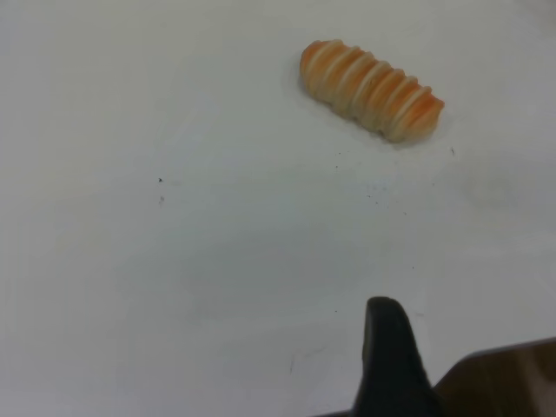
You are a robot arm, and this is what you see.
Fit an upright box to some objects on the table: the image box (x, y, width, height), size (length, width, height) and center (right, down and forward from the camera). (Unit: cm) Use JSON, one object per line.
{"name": "brown bread roll", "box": [300, 40, 144, 102], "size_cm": [14.1, 5.3, 4.4], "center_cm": [8.3, -10.7, 50.1]}

